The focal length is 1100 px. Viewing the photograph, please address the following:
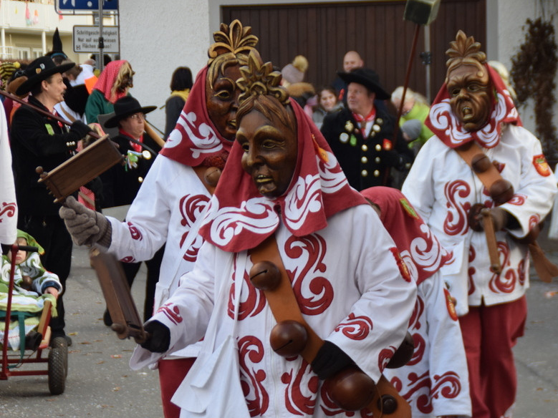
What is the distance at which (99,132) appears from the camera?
7.97 m

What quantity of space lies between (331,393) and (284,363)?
16cm

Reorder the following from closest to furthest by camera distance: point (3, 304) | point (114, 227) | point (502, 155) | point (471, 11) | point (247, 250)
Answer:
point (247, 250) < point (114, 227) < point (502, 155) < point (3, 304) < point (471, 11)

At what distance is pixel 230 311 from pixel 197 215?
977 millimetres

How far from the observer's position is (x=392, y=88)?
51.7 ft

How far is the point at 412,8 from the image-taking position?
7142 mm

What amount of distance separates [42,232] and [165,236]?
155 inches

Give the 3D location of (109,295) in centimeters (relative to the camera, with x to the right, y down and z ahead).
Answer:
(-46, 24, 303)

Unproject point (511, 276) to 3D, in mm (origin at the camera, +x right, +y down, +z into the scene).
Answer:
(1133, 329, 5355)

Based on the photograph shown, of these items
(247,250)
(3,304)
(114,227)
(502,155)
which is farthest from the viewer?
(3,304)

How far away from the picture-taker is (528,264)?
5.62 m

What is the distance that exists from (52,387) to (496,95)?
3.35 meters

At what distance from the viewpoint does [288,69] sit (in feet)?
45.4

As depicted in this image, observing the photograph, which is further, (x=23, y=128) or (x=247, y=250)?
(x=23, y=128)

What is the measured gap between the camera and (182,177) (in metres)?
4.18

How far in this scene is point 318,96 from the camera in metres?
13.6

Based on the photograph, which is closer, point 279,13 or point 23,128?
point 23,128

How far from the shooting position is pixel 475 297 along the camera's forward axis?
208 inches

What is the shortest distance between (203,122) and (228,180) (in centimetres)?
81

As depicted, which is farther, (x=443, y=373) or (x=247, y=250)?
(x=443, y=373)

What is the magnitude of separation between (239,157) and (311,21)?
12.6 meters

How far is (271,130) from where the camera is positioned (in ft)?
10.3

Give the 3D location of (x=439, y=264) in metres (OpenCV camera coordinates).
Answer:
(0.61, 0.21, 4.19)
